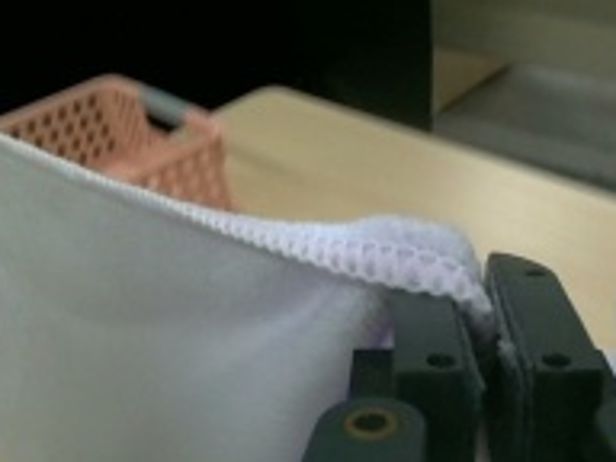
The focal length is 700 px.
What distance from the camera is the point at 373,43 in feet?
5.09

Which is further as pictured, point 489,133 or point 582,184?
point 489,133

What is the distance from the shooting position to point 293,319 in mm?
117

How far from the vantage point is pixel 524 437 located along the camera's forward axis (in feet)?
0.24

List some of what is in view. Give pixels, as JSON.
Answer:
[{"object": "cloth", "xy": [145, 367]}]

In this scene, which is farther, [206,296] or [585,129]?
[585,129]

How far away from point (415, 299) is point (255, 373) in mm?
40

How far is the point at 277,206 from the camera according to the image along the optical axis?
2.010ft

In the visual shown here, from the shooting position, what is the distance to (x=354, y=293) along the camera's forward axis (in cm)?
10.9

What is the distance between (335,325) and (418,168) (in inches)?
20.34

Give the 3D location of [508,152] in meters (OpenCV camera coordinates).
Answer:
(0.541, -0.212, 1.835)

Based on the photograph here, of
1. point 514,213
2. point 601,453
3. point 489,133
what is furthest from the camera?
point 489,133

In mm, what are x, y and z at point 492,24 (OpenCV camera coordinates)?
(459, -513, 1708)

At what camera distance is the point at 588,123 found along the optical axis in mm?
1859

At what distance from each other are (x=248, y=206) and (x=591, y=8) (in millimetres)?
1199

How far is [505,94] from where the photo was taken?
6.888 ft

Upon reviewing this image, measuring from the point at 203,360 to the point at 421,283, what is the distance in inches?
1.86

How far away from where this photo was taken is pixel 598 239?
1.597 ft
